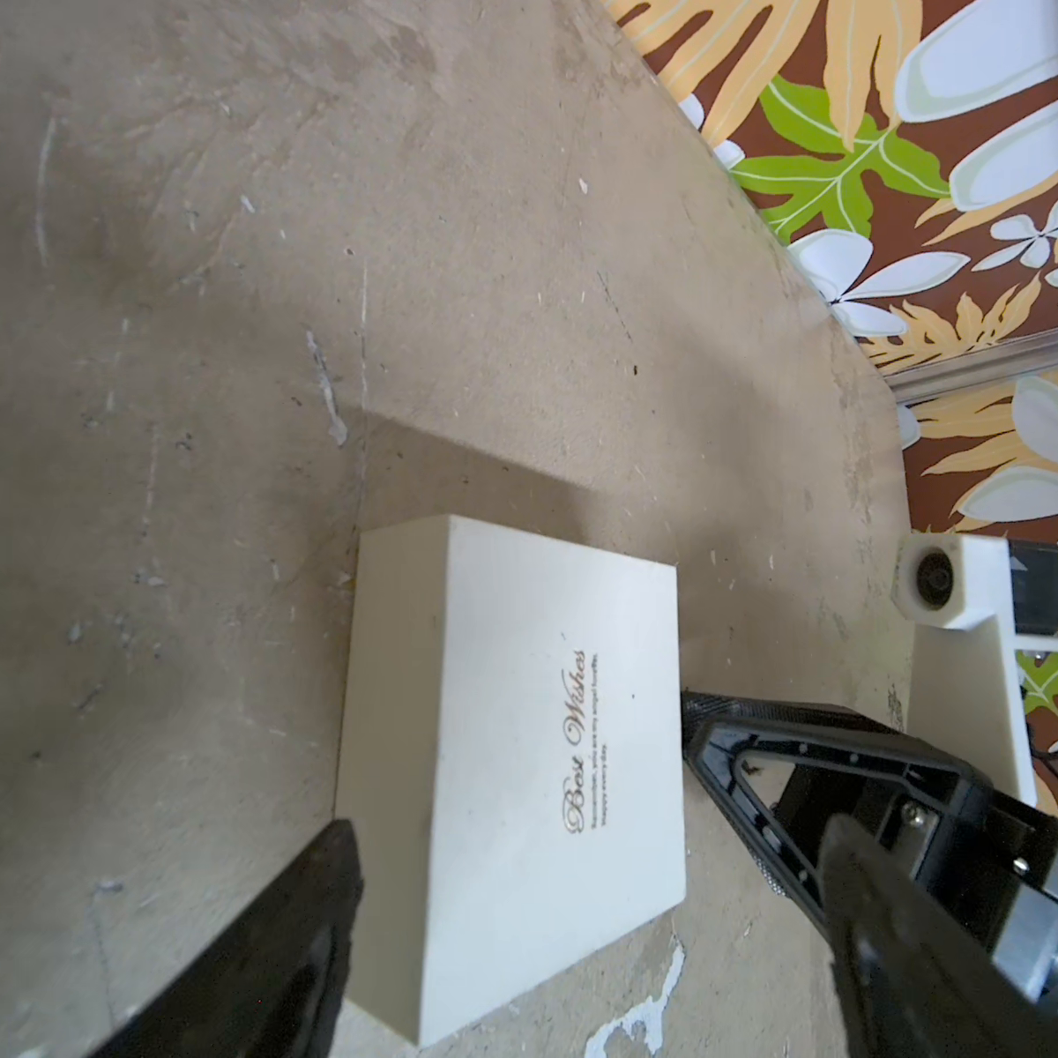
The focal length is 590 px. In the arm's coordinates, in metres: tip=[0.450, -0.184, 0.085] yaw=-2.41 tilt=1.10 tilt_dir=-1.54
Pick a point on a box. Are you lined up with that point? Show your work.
Box: at (519, 733)
Where the gripper would land if it went straight down: (460, 828)
Gap right in the picture: about 0.015 m
Gap up in the picture: about 0.016 m
Picture right, in the arm's axes = (cos(yaw), sin(yaw)) = (cos(-2.41), sin(-2.41)) = (-0.744, -0.668)
Picture up, in the arm's axes = (-sin(yaw), cos(yaw)) = (0.668, -0.744)
Move = gap right * picture right + gap up * picture up = 0.015 * (-0.744, -0.668) + 0.016 * (0.668, -0.744) = (0.000, -0.022) m
Target = tip + move = (0.450, -0.184) + (0.000, -0.022) = (0.450, -0.206) m
Length of the move = sqrt(0.000^2 + (-0.022)^2) = 0.022 m
Lined up (within 0.02 m)? 0.022 >= 0.02, so no
